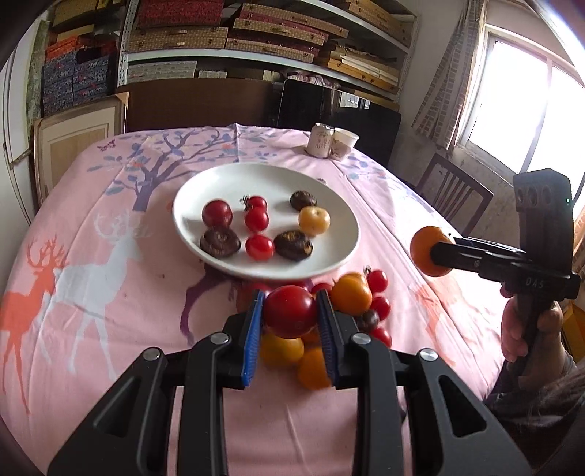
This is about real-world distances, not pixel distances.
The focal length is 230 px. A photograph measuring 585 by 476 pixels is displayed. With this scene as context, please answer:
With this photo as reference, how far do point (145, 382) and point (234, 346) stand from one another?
36 millimetres

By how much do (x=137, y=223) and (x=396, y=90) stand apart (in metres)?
1.861

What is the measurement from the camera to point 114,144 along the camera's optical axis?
1.418 ft

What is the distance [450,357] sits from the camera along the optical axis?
19.5cm

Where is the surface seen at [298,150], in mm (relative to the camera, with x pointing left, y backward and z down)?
(-26, -598, -255)

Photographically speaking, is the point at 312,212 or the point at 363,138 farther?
the point at 363,138

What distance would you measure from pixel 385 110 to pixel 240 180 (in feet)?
4.859

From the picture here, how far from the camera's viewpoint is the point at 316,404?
0.506ft

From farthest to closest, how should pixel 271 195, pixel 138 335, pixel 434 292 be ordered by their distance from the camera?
pixel 271 195
pixel 434 292
pixel 138 335

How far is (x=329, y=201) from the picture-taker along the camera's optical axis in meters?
0.366

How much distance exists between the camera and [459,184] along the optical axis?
78.4cm

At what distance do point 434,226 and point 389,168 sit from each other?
173.7 centimetres

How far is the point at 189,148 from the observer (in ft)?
1.574

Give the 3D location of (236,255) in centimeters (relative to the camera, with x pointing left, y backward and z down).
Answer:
(6.0, -25.2, 1.6)

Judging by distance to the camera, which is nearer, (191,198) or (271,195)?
(191,198)

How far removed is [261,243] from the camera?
243 millimetres

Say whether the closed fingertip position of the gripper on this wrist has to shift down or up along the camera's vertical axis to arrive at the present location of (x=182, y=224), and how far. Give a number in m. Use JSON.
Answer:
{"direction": "up", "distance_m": 0.054}

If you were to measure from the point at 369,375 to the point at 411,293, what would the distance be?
0.863ft

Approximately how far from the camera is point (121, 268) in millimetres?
203

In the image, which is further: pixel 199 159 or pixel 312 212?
pixel 199 159

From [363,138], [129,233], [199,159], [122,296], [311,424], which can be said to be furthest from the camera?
[363,138]

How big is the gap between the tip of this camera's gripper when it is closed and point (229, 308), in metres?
0.104

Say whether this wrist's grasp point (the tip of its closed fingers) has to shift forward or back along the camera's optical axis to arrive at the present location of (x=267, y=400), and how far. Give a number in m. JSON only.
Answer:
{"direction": "forward", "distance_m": 0.021}

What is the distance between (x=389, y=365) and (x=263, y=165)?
38.1 centimetres

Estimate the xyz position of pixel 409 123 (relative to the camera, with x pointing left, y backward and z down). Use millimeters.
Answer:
(-927, -1389, -908)

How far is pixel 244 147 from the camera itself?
531 millimetres

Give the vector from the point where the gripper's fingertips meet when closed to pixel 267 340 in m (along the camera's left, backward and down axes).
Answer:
(0.017, -0.036, 0.044)
